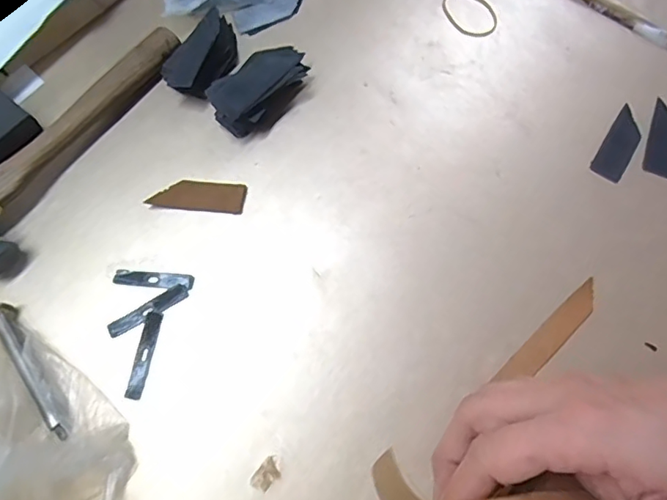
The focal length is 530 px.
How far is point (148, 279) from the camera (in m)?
0.353
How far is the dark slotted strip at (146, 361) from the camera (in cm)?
33.7
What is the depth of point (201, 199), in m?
0.381
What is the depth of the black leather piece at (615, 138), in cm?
40.0
